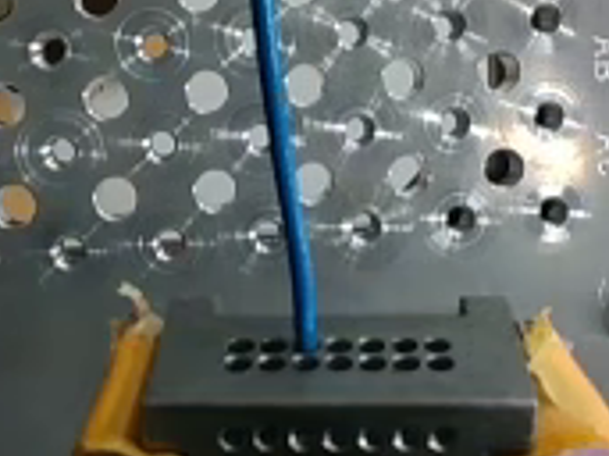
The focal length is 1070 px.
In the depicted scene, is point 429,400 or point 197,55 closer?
point 429,400

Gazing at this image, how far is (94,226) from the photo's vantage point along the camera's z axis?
0.709ft

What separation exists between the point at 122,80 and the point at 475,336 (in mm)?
121

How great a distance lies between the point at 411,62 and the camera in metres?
0.217

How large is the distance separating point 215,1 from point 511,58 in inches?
2.43

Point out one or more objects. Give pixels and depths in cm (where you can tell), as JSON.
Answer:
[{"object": "black connector", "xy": [340, 382], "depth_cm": 10.6}, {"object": "blue cable", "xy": [268, 19]}]

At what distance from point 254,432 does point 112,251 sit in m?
0.120

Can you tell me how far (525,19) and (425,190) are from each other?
0.133 ft

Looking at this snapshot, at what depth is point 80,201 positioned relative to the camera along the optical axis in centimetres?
21.5

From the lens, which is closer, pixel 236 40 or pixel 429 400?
pixel 429 400

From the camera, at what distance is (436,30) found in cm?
21.8

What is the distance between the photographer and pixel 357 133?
22.0 centimetres

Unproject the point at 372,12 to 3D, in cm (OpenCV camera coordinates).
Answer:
(1.4, -4.4, 21.6)

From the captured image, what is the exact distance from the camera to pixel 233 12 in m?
0.213

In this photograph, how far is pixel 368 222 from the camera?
0.726ft

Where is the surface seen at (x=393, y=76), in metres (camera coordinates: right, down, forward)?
(0.018, -0.031, 0.218)

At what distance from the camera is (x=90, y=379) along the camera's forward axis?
0.220 m
